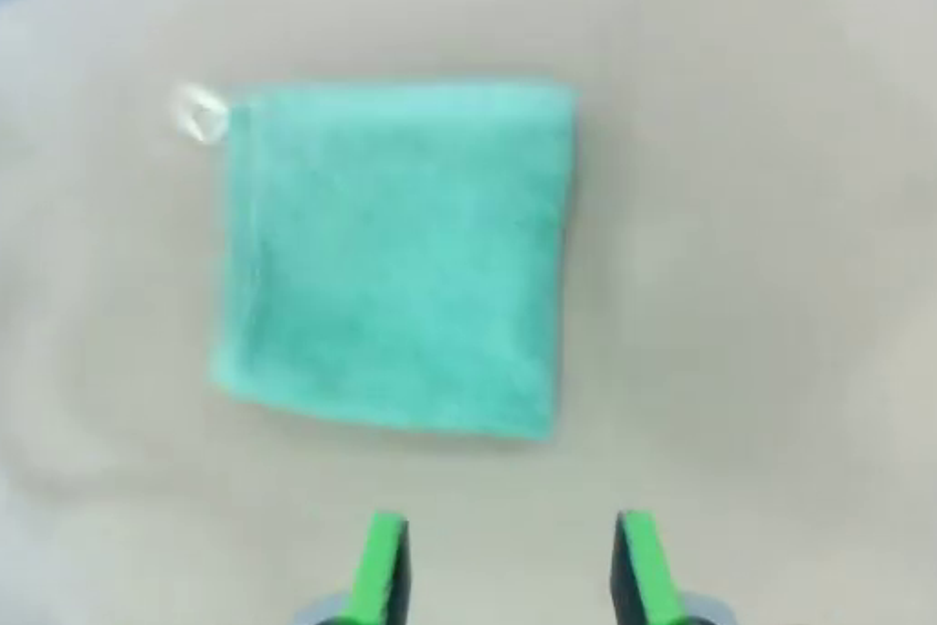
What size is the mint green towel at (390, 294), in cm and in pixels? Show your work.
True span ≈ 17.6 cm
Edges: (382, 424), (403, 85)
Span in pixels = √((403 - 382)² + (424 - 85)²) = 340 px
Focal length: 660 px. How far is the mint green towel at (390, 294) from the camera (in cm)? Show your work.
Depth = focal length · true span / span in pixels = 660 · 17.6 / 340 = 34.2 cm
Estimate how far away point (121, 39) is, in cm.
32.6
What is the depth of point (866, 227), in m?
0.310
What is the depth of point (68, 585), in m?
0.393
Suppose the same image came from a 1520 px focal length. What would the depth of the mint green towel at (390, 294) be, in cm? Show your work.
Depth = focal length · true span / span in pixels = 1520 · 17.6 / 340 = 78.7 cm
